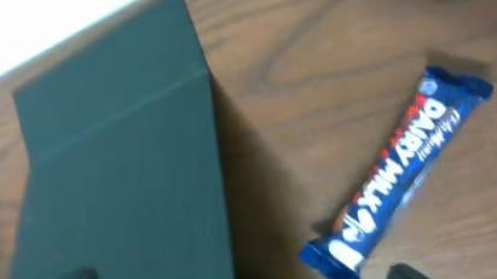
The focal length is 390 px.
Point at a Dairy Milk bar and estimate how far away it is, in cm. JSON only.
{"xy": [398, 180], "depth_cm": 22.7}
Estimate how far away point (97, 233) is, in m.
0.296
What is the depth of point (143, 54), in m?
0.329
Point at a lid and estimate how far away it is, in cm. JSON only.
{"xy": [121, 155], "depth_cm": 31.9}
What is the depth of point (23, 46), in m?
0.378
